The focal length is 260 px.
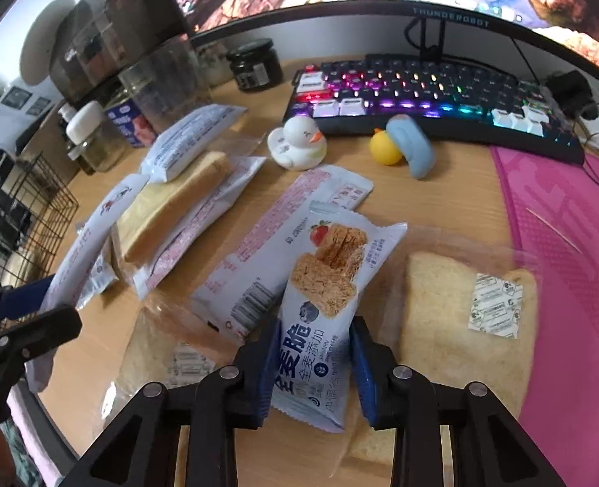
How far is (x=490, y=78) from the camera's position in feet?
0.573

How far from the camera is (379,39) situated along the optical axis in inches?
11.33

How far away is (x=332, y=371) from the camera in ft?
0.330

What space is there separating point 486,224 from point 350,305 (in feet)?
0.391

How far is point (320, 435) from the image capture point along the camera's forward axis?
109 millimetres

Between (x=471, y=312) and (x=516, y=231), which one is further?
(x=516, y=231)

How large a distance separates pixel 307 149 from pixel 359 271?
111 mm

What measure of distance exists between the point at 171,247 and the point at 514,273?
0.227 m

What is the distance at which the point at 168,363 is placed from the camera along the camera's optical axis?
5.01 inches

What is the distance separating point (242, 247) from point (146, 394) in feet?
0.366

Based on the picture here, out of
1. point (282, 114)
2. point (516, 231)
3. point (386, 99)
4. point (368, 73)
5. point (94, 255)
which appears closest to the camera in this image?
point (94, 255)

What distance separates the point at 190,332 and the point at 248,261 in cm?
5.9

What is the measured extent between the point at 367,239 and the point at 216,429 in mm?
102

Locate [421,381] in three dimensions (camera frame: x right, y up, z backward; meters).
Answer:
(0.038, -0.044, -0.067)

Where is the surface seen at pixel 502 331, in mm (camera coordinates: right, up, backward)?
(101, -43, -94)

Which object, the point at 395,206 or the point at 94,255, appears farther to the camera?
the point at 395,206

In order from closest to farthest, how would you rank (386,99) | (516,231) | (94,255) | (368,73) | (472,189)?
1. (94,255)
2. (516,231)
3. (472,189)
4. (386,99)
5. (368,73)

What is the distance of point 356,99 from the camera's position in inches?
7.87

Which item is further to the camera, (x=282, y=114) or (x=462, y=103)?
(x=282, y=114)

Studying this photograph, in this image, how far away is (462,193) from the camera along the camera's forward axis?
160 millimetres

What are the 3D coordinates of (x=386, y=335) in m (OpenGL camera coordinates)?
(0.043, -0.046, -0.118)

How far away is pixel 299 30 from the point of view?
0.308 meters

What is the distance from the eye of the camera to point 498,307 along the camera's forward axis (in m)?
0.100
